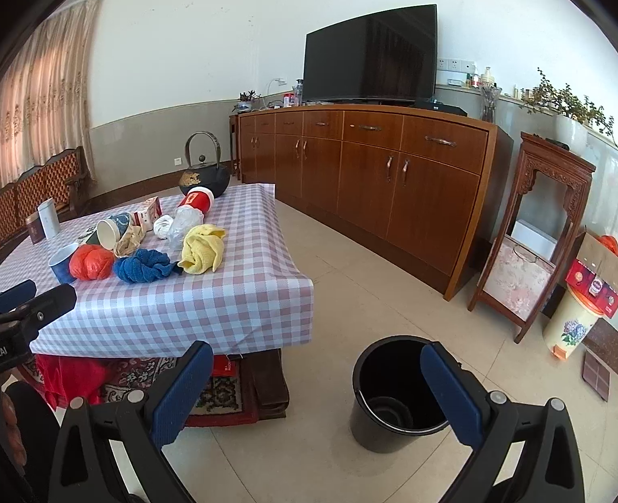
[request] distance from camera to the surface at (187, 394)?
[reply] 77 mm.
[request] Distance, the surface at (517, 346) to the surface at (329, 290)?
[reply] 872 mm.
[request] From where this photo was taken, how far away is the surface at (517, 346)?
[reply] 698 mm.
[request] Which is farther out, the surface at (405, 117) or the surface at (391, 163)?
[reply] The surface at (391, 163).
